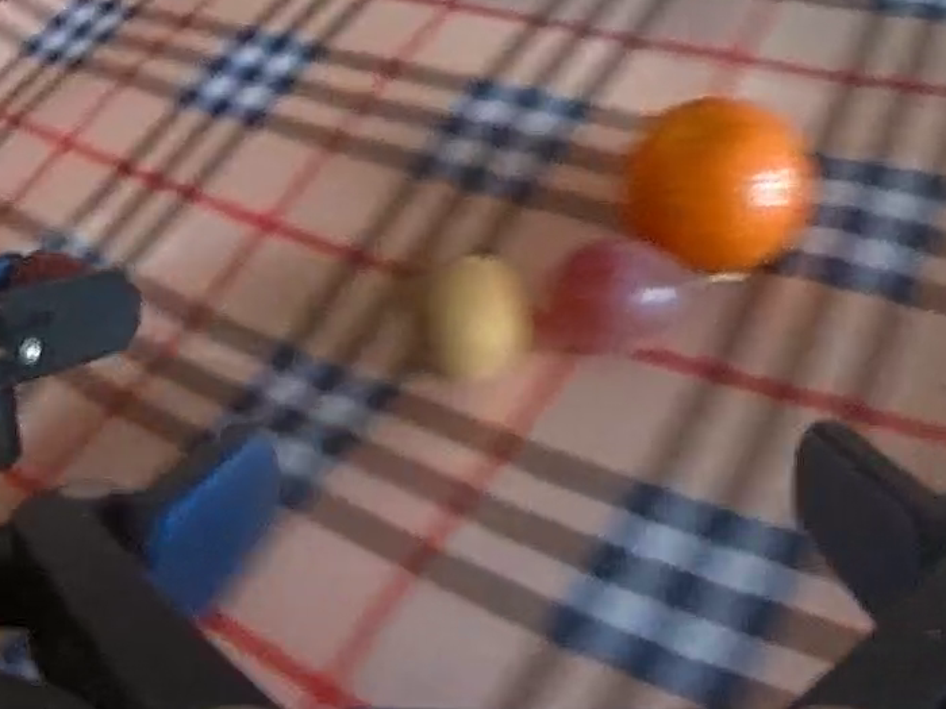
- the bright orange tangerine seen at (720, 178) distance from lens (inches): 9
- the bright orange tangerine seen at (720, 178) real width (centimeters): 4
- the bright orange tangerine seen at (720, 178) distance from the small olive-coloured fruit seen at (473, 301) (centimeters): 6
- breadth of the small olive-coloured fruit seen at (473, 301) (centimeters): 2
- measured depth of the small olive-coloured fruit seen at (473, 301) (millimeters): 214
